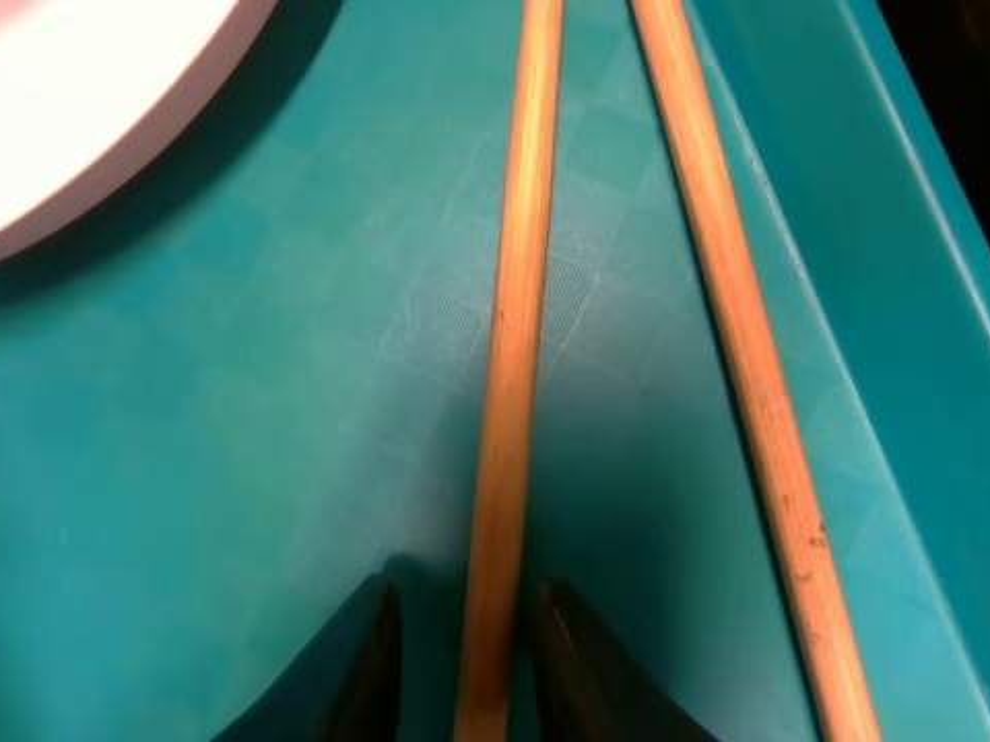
Is the teal tray at x=147, y=425 on the gripper's right or left side?
A: left
B: right

A

Along the line the hand is pointing, how far ahead of the fingertips does the teal tray at x=147, y=425 lie?
A: 12 millimeters
B: 22 millimeters
C: 6 millimeters

B

